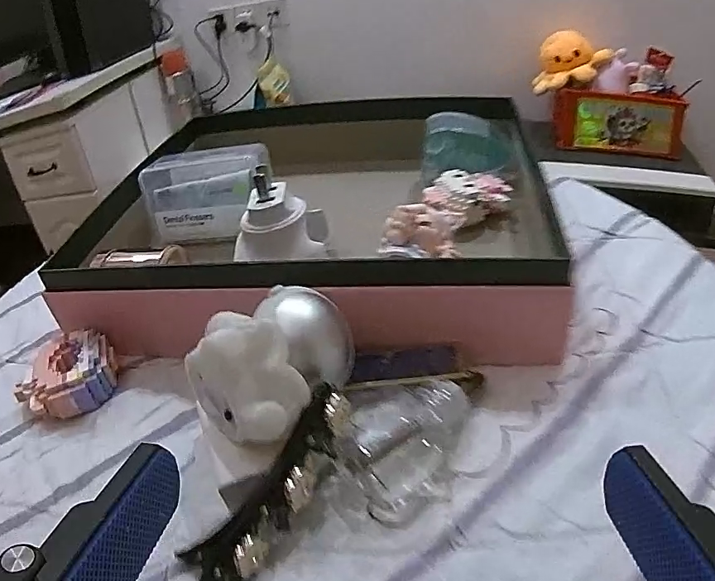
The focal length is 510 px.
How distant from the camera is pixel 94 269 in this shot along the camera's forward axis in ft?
0.795

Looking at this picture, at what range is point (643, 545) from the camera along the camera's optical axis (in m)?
0.081

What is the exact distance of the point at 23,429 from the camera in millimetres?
230

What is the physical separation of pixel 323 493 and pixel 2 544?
0.158 meters

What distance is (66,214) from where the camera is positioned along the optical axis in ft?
3.904

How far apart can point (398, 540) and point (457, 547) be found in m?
0.022

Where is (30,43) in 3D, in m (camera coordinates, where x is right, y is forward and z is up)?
(-1.089, 1.284, 0.816)

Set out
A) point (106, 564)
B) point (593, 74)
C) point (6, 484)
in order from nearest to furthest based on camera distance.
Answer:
1. point (106, 564)
2. point (6, 484)
3. point (593, 74)

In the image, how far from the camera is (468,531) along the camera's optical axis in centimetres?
17.0

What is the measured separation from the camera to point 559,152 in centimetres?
114.5

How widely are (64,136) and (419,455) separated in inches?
47.05

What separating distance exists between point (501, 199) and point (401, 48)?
3.769ft

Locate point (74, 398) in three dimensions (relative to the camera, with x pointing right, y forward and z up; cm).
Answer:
(-14.6, 22.9, -5.4)

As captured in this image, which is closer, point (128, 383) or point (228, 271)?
point (228, 271)

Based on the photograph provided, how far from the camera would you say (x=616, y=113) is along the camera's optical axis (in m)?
1.063

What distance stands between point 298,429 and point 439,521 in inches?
2.50

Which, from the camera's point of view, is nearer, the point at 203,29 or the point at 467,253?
the point at 467,253

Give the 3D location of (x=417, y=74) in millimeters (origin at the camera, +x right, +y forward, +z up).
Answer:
(160, 1328, 604)

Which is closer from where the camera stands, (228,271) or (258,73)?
(228,271)

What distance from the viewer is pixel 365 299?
222 mm

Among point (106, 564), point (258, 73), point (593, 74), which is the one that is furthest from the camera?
point (258, 73)

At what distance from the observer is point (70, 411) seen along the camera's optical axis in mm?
232

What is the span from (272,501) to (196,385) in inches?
2.06
